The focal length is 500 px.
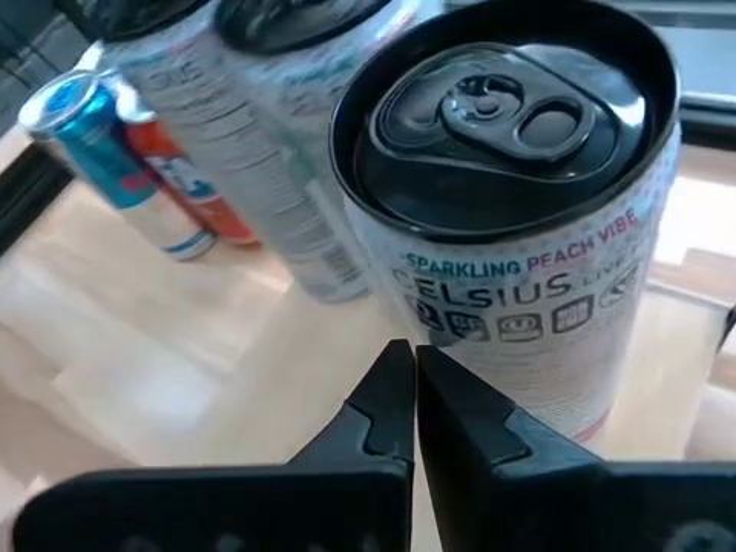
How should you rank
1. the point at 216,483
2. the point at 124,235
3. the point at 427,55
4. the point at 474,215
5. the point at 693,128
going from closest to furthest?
the point at 216,483 → the point at 474,215 → the point at 427,55 → the point at 693,128 → the point at 124,235

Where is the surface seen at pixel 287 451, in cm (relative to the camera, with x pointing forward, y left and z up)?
(23.2, 3.8, -8.2)

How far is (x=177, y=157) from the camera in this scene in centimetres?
28.4

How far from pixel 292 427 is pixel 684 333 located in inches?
6.99

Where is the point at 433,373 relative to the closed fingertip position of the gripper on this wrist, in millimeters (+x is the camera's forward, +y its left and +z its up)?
(-22, 1, 2)

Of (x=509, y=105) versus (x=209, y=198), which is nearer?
(x=509, y=105)

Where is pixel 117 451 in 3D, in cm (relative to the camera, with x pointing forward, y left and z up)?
(31.5, 15.9, -11.1)

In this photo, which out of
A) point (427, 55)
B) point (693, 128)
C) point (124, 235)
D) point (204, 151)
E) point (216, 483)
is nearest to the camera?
point (216, 483)

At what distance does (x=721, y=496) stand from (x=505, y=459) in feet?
0.089

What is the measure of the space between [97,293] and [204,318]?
11.5 cm

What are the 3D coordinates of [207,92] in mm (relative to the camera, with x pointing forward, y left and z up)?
(152, 49, 56)

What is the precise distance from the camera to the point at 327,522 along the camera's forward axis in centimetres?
3.5

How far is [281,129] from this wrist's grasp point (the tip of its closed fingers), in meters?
0.070

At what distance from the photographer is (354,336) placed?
0.252 metres

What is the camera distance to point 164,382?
1.087 feet

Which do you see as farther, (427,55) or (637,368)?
(637,368)

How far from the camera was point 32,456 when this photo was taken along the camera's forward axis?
1.100 feet

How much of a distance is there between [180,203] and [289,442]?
0.194 meters

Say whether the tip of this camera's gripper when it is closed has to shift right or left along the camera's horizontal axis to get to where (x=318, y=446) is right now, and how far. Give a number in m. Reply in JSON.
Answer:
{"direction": "left", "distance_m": 0.019}

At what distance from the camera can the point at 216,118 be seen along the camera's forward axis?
16.0 centimetres

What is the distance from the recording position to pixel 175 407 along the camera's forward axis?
318 millimetres

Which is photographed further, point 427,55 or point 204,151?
point 204,151

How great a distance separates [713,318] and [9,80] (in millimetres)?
3640

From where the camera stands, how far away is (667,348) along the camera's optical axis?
200mm

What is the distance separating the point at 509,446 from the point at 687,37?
180.0cm

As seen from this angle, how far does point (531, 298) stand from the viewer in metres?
0.095

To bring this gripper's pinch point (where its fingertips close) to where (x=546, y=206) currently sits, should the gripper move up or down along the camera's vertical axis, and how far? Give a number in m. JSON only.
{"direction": "up", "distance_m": 0.031}
